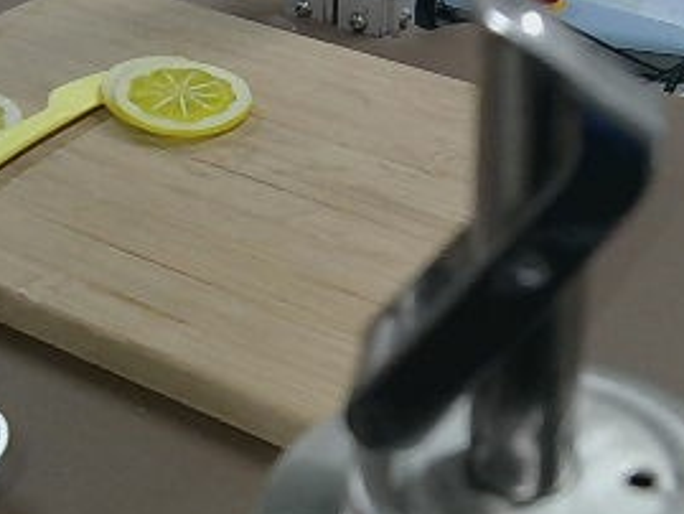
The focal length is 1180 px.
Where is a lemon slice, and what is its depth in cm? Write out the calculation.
Pixel: (171, 97)
Endpoints: (105, 89), (251, 105)
Span in pixels = √((251 - 105)² + (105 - 89)²) = 147 px
Real span ≈ 6.3 cm
Depth = focal length × real span / span in pixels = 1180 × 6.3 / 147 = 50.6 cm
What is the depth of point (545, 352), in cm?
15.1
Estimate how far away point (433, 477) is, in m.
0.167
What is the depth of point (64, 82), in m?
0.533
